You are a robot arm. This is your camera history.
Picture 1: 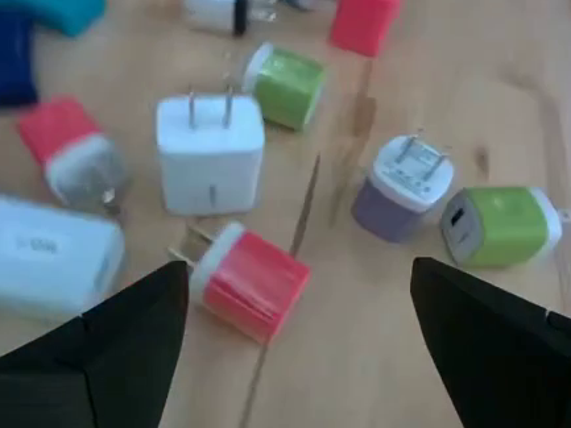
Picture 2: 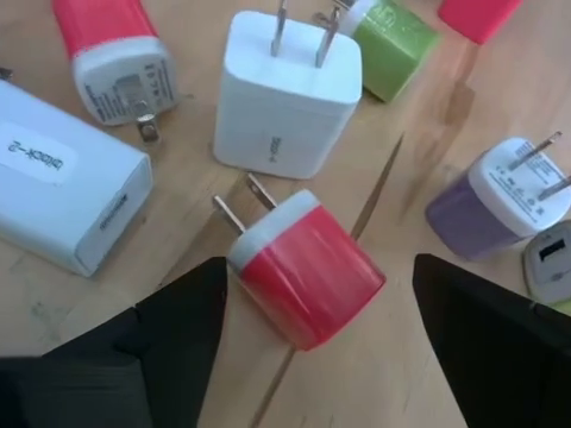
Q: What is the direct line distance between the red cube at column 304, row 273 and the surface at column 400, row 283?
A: About 4.9 centimeters
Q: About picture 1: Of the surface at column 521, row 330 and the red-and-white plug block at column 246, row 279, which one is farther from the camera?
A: The red-and-white plug block at column 246, row 279
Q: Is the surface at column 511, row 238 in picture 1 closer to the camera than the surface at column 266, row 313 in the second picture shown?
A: No
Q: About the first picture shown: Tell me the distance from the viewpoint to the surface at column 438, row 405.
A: About 16.1 centimeters
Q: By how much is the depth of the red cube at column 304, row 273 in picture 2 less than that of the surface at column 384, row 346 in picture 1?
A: 6.8 centimeters
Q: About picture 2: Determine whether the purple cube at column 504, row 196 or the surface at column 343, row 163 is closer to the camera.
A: The purple cube at column 504, row 196
